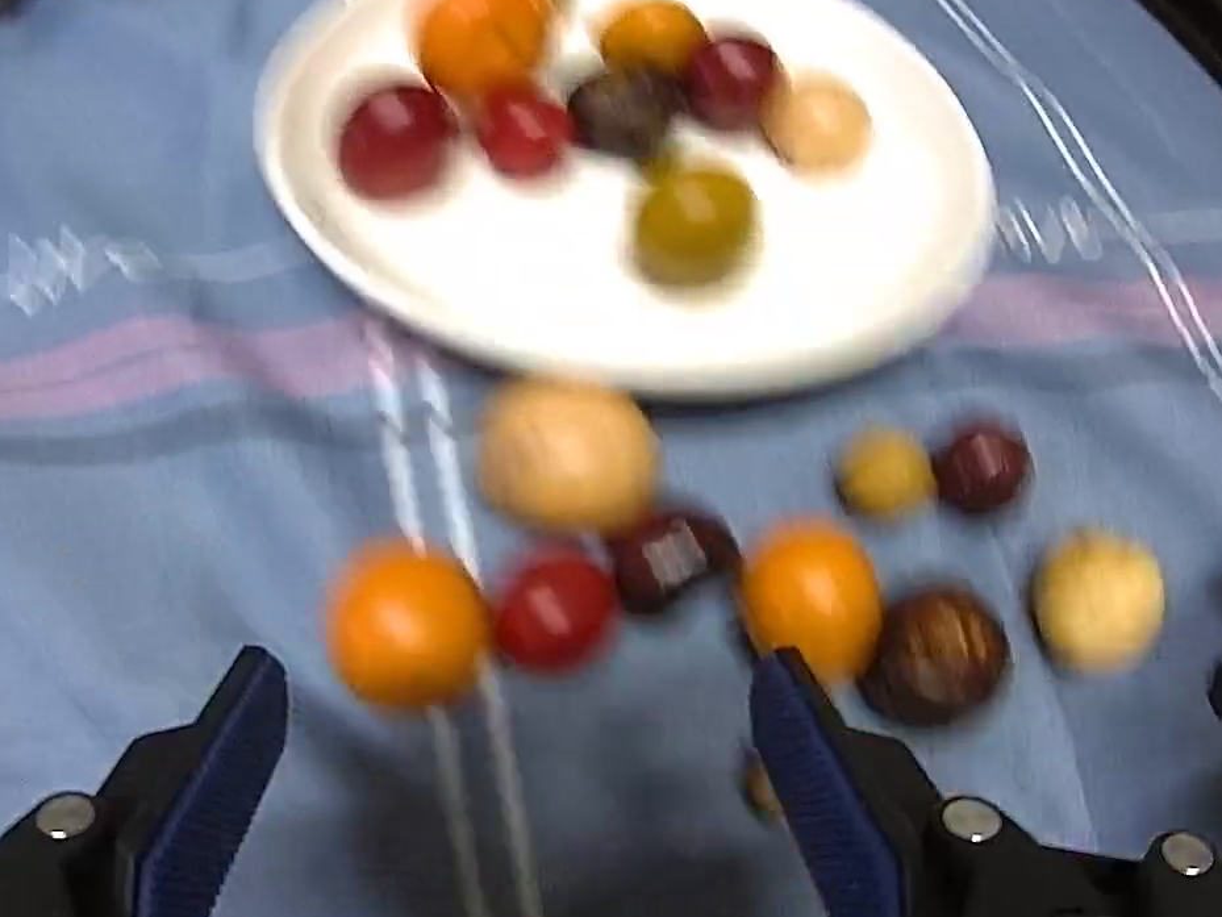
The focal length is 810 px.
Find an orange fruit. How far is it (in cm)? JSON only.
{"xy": [409, 629], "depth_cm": 16.9}
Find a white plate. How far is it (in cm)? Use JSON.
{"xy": [526, 278], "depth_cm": 24.6}
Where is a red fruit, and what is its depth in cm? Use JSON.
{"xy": [395, 136], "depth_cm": 23.6}
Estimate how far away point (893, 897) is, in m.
0.064
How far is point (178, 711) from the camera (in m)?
0.182
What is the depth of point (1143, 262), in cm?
25.7
